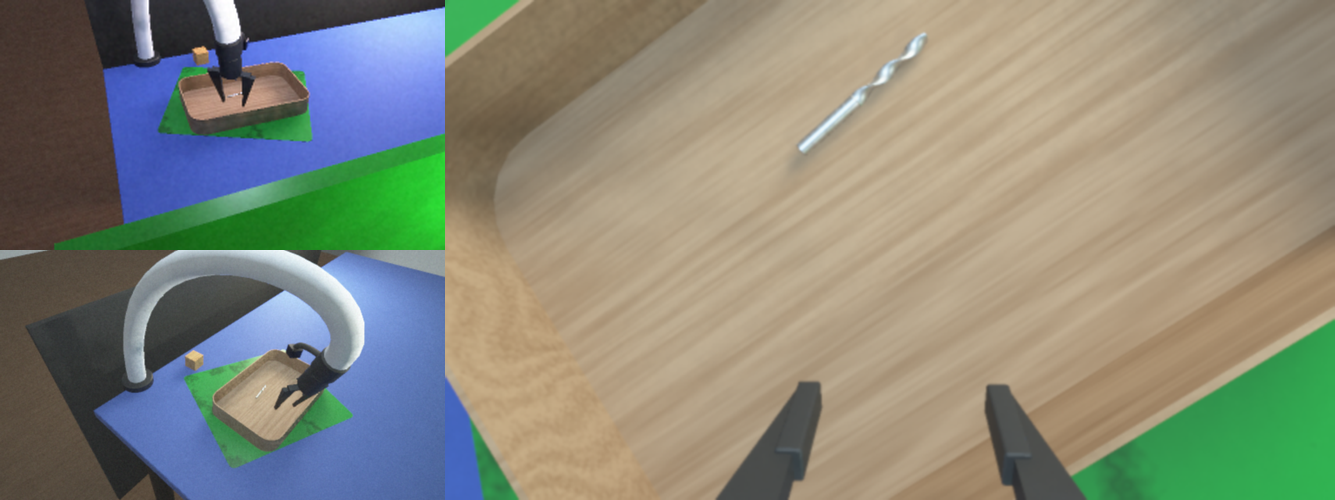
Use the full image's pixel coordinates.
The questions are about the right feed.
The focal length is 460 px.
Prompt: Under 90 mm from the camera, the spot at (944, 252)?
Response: No.

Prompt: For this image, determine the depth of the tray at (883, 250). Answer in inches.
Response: In this image, the depth of the tray at (883, 250) is roughly 6.9 in.

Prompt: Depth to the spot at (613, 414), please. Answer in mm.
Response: The z-distance from the camera to the spot at (613, 414) is 186 mm.

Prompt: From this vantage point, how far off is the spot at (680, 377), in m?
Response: The range from the camera to the spot at (680, 377) is 0.183 m.

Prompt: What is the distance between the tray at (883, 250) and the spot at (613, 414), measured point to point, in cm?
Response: The straight-line distance between the tray at (883, 250) and the spot at (613, 414) is 12.6 cm.

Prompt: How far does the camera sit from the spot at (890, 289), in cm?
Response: The camera sees the spot at (890, 289) at a depth of 17.6 cm.

